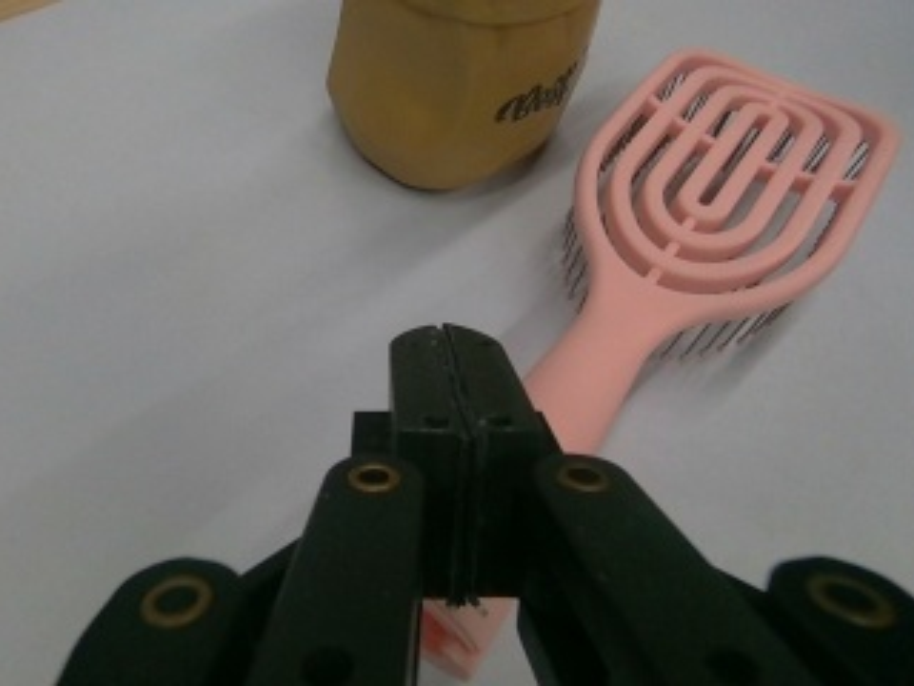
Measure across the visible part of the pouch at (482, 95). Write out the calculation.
Actual size ≈ 7.6 cm
Endpoints: (329, 95), (569, 95)
Size in pixels = 569 - 329 = 240 px
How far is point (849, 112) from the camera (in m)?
0.194
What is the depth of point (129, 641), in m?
0.053
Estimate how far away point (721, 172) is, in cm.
17.9
